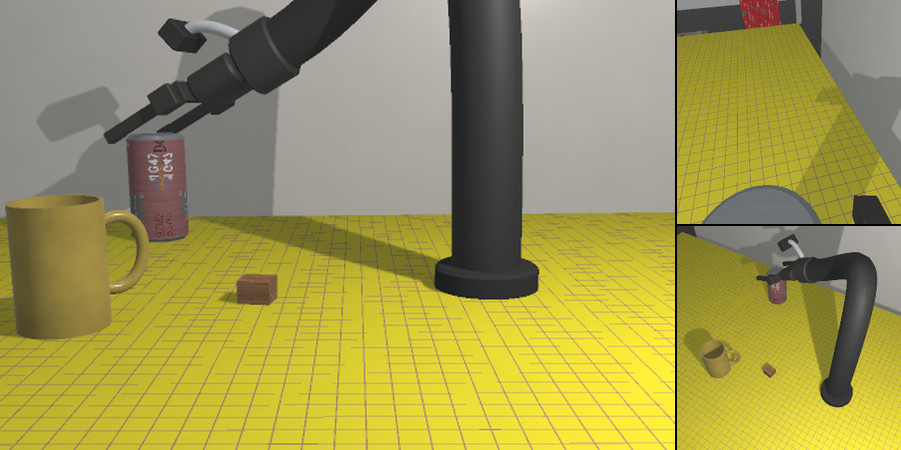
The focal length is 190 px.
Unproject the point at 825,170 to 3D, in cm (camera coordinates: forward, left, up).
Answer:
(24.1, -4.7, -7.6)

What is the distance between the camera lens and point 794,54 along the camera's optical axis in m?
0.476

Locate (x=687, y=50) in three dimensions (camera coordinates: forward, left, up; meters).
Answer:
(0.534, 0.257, 0.157)

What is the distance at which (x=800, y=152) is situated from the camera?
266 mm

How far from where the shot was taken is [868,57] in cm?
38.8

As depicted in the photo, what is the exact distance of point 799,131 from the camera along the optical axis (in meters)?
0.293

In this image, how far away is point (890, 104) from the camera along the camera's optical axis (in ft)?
1.119

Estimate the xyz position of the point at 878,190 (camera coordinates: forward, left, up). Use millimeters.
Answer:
(213, -107, -94)

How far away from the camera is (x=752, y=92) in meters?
0.378

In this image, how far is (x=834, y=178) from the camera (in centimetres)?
23.2

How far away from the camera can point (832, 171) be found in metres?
0.239

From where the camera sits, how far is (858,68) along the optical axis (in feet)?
1.456
